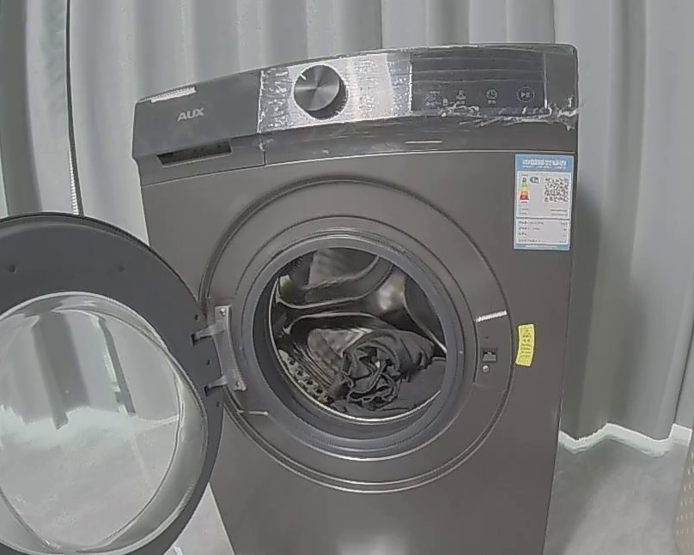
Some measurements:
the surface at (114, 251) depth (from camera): 543 millimeters
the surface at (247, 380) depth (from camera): 670 millimeters
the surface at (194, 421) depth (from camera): 589 millimeters
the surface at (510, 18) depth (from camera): 912 millimeters
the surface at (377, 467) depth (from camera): 628 millimeters
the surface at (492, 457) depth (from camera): 562 millimeters
